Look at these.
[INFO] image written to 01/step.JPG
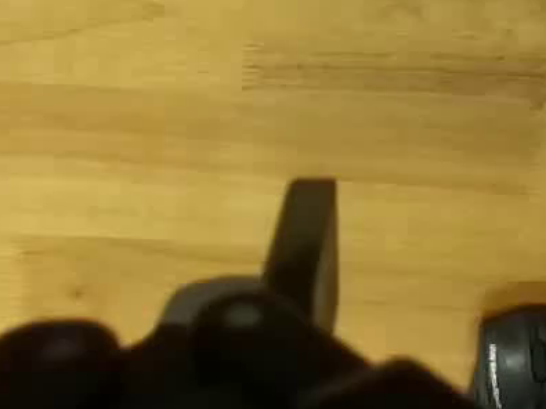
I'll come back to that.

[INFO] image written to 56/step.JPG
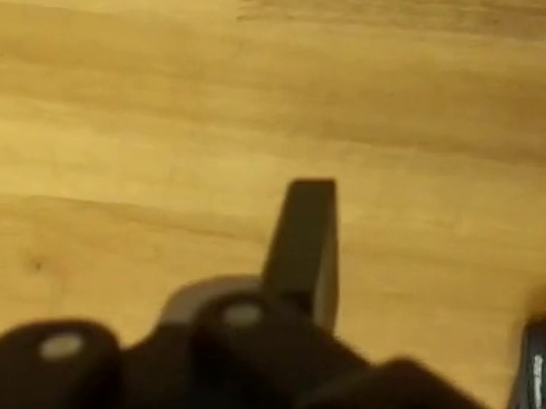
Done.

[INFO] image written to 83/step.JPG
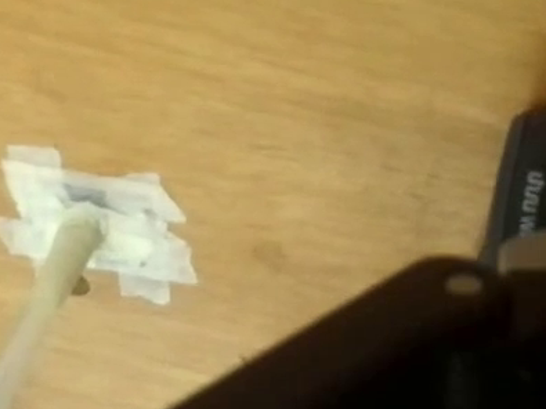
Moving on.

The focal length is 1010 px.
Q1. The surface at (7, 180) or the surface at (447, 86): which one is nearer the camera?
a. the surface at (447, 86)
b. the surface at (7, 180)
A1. a

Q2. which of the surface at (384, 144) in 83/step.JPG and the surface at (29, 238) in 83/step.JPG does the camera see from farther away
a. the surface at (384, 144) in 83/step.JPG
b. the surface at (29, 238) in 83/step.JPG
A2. b

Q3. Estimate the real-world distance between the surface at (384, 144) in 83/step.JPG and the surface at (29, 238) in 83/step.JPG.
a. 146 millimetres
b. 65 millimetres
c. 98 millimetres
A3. c

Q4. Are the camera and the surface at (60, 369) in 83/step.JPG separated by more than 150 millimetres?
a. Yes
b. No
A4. a

